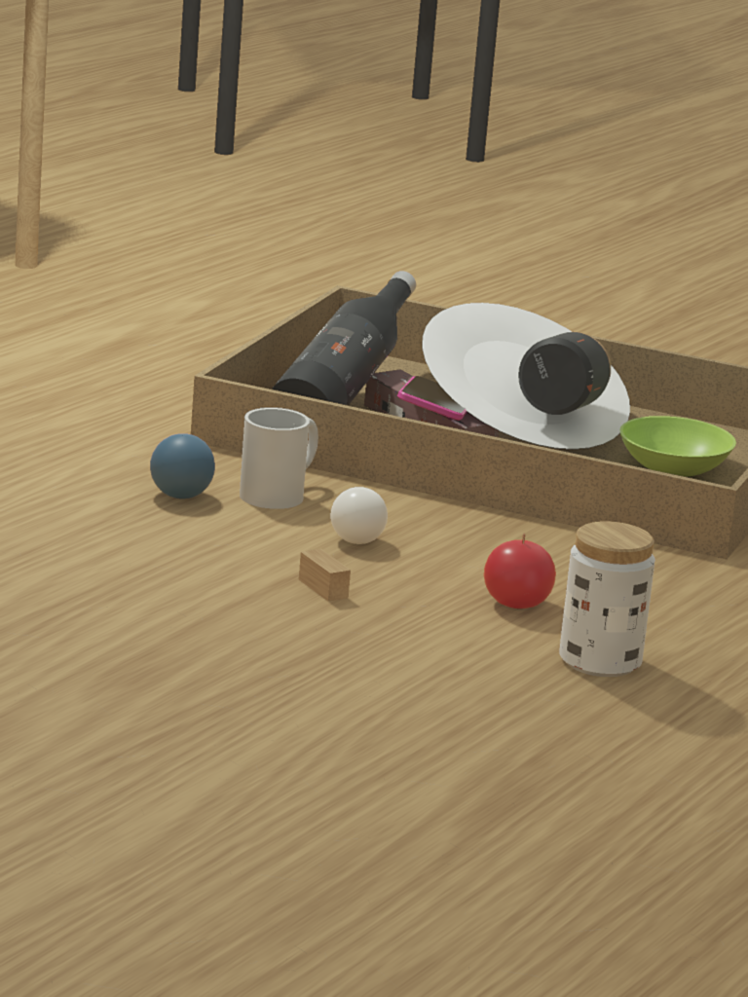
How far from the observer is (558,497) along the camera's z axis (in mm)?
3051

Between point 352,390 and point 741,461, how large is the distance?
0.438 meters

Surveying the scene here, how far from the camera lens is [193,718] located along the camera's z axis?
2.553m

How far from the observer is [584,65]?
510.1cm

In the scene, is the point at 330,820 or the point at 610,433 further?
the point at 610,433

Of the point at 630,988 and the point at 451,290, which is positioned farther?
the point at 451,290

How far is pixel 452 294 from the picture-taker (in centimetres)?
378.0

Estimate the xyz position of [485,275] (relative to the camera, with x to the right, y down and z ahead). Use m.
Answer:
(0.146, -0.292, 3.874)

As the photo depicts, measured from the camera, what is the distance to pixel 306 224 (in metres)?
4.028

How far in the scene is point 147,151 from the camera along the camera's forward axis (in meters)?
4.320

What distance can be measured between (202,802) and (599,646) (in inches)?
18.08

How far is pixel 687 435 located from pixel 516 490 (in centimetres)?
29.3

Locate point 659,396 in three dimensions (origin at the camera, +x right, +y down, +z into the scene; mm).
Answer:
(328, -117, 3401)

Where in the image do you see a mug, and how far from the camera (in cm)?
(276, 457), 300.9 cm

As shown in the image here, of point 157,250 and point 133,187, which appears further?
point 133,187

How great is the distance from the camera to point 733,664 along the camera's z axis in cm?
275.7

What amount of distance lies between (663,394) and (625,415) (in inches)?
4.54

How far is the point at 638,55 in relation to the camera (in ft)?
17.120
